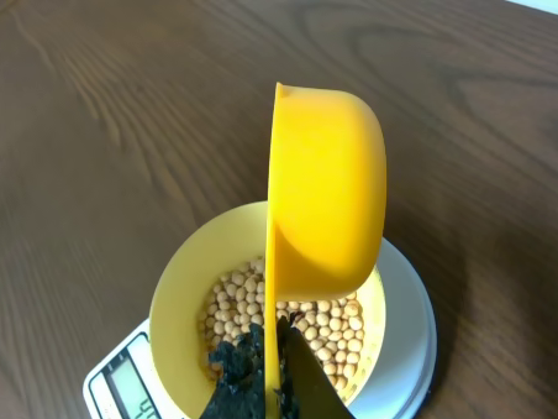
What length does the yellow scoop at [327, 168] have? 0.06 m
Please compute the straight-line distance between the bowl at [226, 242] and the white scale at [137, 418]. 0.13 m
